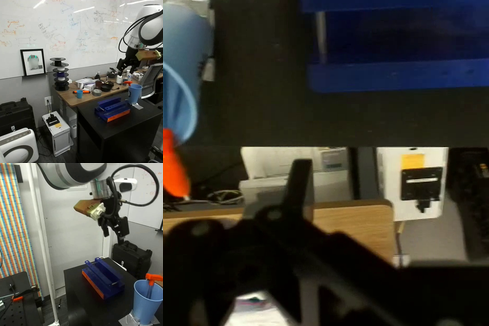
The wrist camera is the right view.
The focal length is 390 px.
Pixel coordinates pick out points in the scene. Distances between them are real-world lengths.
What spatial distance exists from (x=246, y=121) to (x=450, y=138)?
0.808ft

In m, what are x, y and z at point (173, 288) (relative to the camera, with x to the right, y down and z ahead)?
(-0.033, 0.027, 0.088)

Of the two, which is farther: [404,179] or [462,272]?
[404,179]

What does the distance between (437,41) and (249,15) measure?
18.7 centimetres

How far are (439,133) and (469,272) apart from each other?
385 mm

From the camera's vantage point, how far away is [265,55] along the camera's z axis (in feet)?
1.341

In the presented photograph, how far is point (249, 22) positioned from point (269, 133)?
0.133 m

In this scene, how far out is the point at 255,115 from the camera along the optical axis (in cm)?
45.6

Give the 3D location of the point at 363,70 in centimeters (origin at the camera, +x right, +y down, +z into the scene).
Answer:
(3.6, -8.8, 36.3)

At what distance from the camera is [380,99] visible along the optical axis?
431 mm

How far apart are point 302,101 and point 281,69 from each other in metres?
0.043

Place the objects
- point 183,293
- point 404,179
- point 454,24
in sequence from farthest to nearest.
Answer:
point 404,179, point 454,24, point 183,293

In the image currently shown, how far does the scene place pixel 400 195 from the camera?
4.074 ft

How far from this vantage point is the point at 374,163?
1.212 metres

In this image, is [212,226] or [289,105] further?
[289,105]

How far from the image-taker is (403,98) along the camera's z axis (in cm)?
42.9

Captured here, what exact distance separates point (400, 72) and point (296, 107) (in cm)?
13.7

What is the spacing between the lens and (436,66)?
1.152 feet

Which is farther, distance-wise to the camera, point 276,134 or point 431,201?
point 431,201

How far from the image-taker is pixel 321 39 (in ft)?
1.258

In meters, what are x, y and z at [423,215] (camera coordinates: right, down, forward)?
(0.331, 0.176, 1.285)

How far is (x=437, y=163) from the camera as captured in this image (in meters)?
1.156

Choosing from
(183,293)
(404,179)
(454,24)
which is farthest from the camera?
(404,179)
